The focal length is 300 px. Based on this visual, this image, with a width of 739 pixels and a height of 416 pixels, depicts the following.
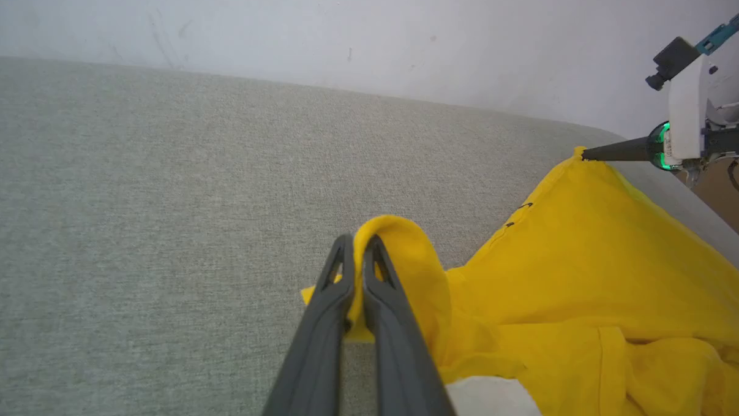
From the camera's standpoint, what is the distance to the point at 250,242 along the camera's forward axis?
181 millimetres

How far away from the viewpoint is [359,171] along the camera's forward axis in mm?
249

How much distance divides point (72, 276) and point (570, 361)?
0.259 metres

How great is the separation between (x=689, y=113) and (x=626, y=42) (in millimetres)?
465

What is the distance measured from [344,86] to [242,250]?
397mm

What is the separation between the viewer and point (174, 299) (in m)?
0.151

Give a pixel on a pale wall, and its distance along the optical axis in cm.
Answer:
(346,29), 43.2 cm

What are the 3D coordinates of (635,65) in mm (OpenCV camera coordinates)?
(536, -288, 581)

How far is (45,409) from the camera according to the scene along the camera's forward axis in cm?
11.4

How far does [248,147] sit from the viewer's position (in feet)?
0.783

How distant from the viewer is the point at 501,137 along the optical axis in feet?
1.215

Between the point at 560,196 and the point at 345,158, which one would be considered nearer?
the point at 345,158

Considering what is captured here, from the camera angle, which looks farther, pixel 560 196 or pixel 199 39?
pixel 199 39

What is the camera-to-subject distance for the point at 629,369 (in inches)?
6.22

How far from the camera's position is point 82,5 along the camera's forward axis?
0.345m

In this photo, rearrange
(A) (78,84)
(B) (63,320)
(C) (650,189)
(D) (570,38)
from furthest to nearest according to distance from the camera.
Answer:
1. (D) (570,38)
2. (C) (650,189)
3. (A) (78,84)
4. (B) (63,320)

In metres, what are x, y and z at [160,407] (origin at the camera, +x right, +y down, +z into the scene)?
(-0.088, 0.084, 0.125)

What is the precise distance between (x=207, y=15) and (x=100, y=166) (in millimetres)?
297
